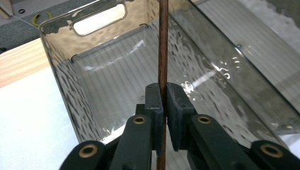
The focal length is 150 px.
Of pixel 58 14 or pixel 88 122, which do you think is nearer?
pixel 88 122

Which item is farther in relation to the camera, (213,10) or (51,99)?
(213,10)

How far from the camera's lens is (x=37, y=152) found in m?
0.202

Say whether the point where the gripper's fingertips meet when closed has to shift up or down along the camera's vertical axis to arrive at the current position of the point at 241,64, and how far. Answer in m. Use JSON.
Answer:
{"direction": "up", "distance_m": 0.030}

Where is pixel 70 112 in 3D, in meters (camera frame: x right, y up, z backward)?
(-0.077, -0.026, -0.148)

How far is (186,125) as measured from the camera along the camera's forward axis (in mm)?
73

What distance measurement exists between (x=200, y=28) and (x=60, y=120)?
0.766 feet

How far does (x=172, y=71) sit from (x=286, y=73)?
0.176 m

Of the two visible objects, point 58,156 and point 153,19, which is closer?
point 58,156

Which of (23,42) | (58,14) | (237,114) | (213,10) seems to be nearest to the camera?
(237,114)

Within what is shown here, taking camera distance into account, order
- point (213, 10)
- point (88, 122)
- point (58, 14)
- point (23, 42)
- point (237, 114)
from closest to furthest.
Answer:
1. point (237, 114)
2. point (88, 122)
3. point (213, 10)
4. point (23, 42)
5. point (58, 14)

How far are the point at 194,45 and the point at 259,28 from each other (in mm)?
185

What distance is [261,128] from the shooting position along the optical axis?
139 mm

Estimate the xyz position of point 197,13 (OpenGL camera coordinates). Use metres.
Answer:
(0.062, 0.092, -0.197)

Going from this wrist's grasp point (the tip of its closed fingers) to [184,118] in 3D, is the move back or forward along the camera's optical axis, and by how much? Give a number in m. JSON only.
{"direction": "back", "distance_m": 0.041}

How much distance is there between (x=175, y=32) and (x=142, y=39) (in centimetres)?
8.3

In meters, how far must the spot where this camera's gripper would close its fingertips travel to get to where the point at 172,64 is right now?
0.141

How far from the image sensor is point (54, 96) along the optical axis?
233mm

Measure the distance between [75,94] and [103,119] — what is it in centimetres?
5.2

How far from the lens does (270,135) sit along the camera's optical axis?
0.129 metres

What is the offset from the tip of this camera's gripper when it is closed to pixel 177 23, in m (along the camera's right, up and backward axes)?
(0.024, 0.083, -0.075)

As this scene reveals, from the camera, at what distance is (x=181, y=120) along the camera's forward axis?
7.2 centimetres

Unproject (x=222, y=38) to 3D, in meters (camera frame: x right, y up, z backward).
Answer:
(0.085, 0.055, -0.179)

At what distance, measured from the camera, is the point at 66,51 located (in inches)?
9.58

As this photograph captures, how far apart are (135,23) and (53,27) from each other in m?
0.128

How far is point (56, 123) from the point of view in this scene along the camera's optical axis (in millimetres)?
217

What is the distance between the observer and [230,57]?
0.181 m
